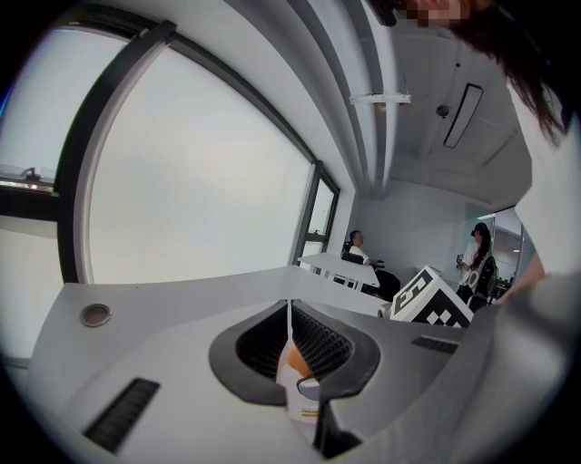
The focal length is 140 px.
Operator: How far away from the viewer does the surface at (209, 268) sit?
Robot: approximately 73.2 cm
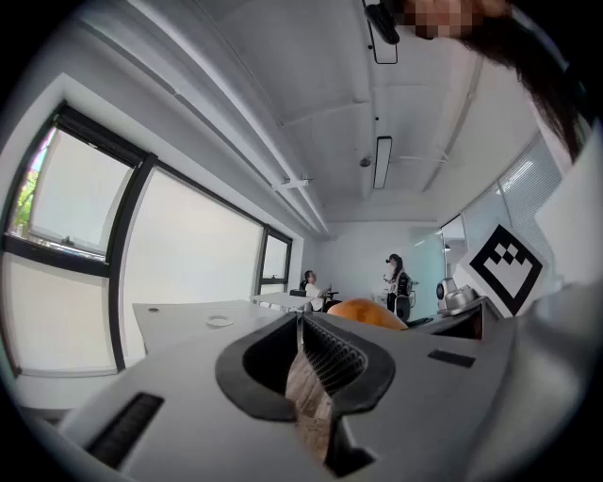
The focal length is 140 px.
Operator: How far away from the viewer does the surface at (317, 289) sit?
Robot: approximately 240.1 cm
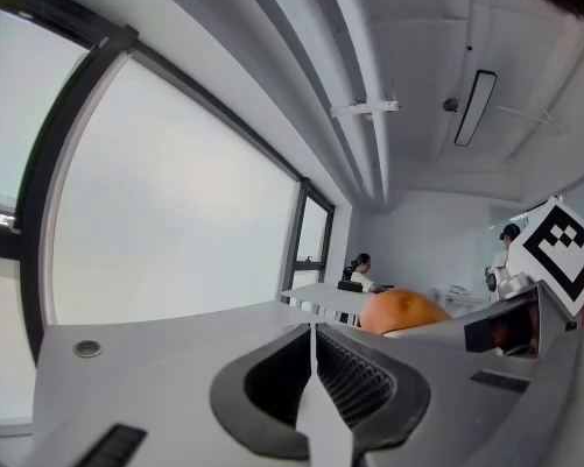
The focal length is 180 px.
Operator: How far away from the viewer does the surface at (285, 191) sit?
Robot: approximately 153.1 cm
